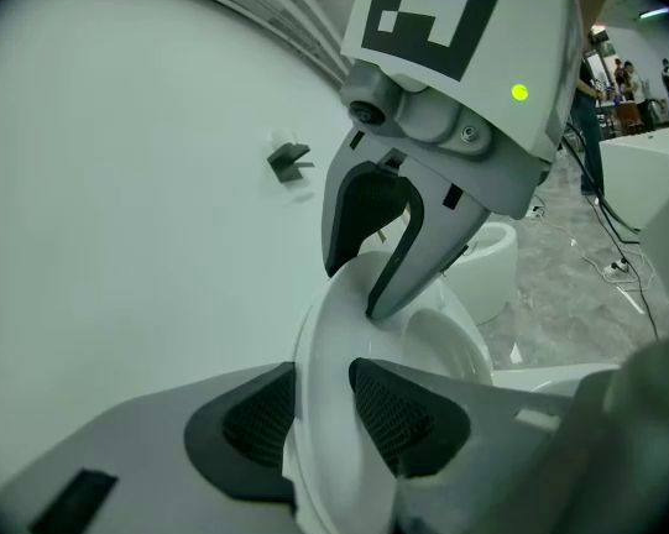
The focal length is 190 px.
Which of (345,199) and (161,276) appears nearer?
(345,199)

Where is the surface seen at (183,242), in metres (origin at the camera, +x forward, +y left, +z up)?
(0.298, 0.290, 0.046)

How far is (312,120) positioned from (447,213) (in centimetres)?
137.6

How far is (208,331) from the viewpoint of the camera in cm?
29.7

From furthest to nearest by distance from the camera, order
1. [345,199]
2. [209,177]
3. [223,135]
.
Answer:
[223,135] → [209,177] → [345,199]

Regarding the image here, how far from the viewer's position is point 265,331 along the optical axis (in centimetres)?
40.2

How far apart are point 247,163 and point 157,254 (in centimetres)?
38.5

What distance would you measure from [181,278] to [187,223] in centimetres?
11.6

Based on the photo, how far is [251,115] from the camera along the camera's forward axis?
558 mm

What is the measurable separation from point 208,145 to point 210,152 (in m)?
0.03

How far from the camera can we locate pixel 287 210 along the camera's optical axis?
59.8cm

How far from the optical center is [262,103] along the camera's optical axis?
0.64 metres

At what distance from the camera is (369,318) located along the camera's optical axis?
130mm

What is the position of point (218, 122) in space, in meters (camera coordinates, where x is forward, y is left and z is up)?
(0.421, 0.349, 0.437)

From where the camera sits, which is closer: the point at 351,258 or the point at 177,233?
the point at 351,258

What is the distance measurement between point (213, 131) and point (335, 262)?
57.4 centimetres

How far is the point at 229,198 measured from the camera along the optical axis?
413 mm

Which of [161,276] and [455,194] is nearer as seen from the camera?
[455,194]

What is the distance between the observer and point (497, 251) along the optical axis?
0.63 m

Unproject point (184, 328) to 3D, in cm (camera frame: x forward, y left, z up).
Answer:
(26.3, 26.0, -10.8)

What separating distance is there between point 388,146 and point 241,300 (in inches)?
15.50

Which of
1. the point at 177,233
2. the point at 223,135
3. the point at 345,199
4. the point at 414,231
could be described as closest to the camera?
the point at 414,231

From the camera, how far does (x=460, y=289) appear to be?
0.77 m
